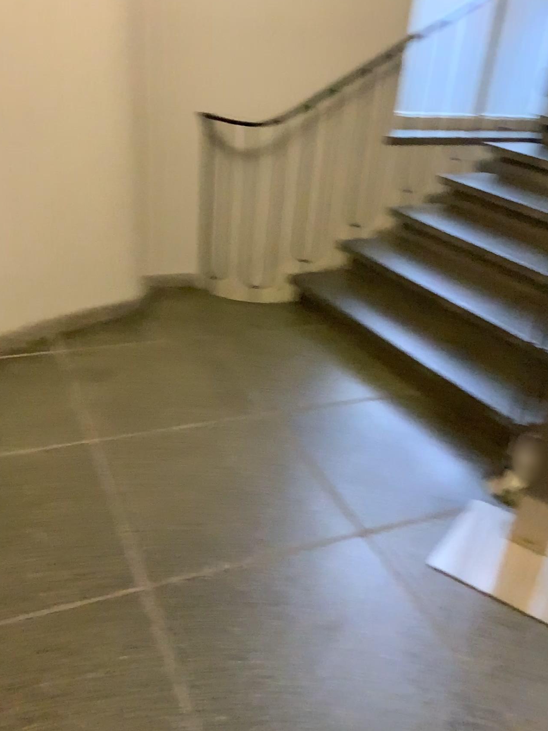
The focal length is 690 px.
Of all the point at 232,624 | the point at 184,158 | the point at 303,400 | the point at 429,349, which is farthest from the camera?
the point at 184,158

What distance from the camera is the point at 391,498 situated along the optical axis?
2272 mm

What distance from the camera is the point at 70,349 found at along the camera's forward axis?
118 inches

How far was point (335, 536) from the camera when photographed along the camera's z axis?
6.81 feet

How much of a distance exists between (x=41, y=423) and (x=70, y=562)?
2.44 ft

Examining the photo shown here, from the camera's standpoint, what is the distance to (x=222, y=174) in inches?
144

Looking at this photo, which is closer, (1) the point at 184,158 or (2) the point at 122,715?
(2) the point at 122,715

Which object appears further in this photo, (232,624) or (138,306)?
(138,306)

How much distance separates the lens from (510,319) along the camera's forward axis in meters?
2.91

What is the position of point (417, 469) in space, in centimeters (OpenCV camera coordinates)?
(51, 37, 244)

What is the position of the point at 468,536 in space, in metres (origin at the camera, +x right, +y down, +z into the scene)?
(0.60, 0.53, 2.11)

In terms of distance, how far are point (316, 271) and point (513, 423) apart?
1672mm

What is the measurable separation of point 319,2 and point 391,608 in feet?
9.69

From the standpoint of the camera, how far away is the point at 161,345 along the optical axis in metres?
3.13

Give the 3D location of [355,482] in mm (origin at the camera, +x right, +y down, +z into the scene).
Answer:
(277, 396, 2337)

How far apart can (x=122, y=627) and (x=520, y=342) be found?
6.31ft

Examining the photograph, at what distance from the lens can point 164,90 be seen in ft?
10.9

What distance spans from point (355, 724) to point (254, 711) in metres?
0.22

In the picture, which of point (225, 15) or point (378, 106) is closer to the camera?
point (225, 15)

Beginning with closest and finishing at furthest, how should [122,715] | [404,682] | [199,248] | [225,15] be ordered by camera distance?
[122,715] < [404,682] < [225,15] < [199,248]

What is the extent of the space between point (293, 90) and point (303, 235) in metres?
0.81

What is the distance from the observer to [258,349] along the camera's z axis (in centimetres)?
319

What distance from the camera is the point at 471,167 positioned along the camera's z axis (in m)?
4.08
